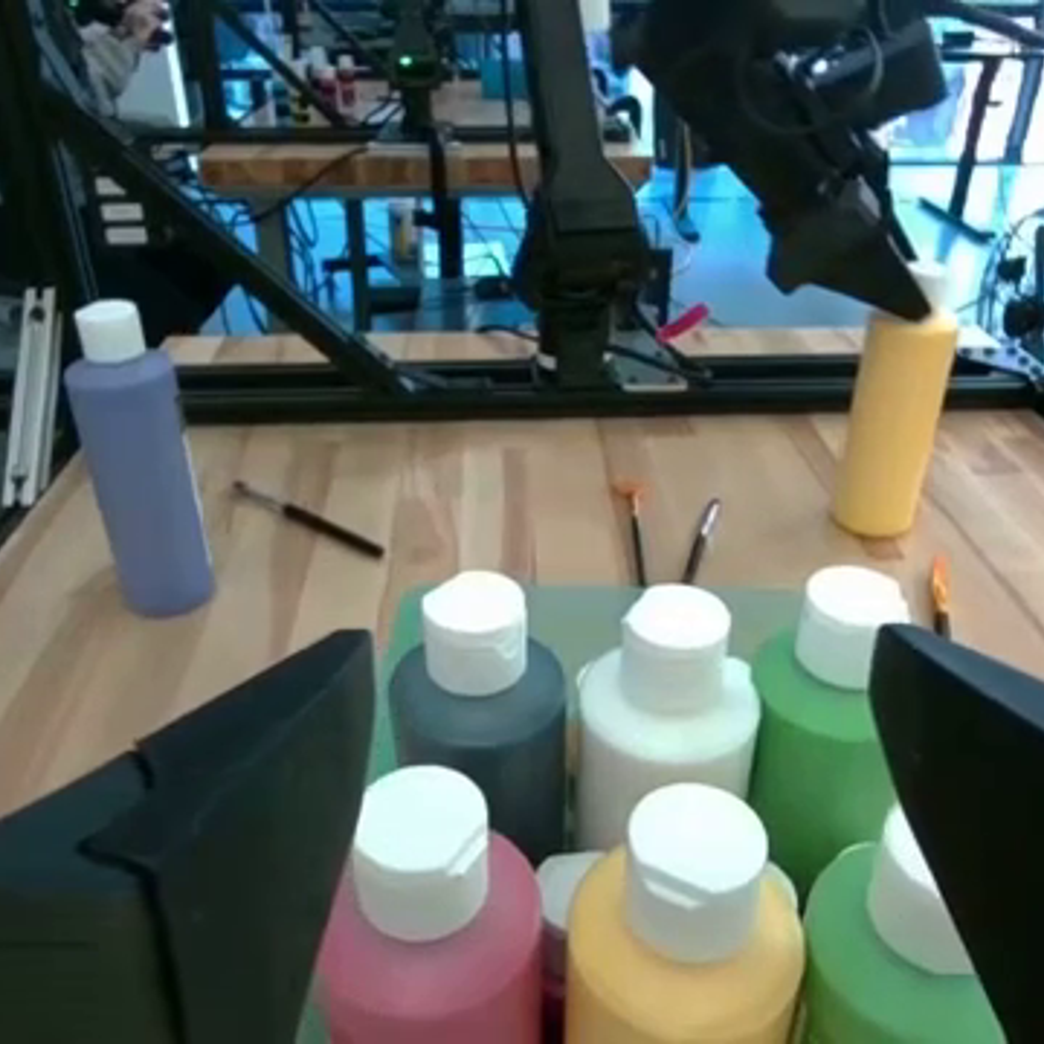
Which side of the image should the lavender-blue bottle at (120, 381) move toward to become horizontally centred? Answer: right
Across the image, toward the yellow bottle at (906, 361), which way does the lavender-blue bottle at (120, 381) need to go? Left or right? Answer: right
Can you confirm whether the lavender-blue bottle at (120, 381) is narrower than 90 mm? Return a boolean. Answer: true
